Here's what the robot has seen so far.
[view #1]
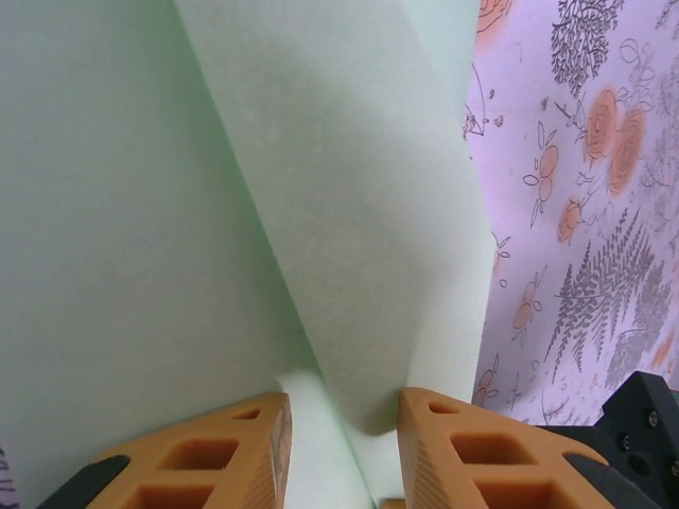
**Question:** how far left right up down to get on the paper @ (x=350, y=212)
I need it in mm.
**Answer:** right 1; up 45

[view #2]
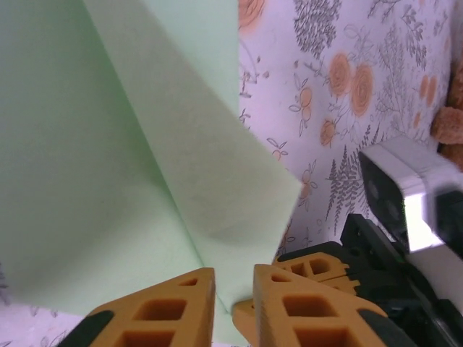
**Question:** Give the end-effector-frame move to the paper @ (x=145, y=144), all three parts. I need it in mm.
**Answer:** left 33; up 36; forward 30

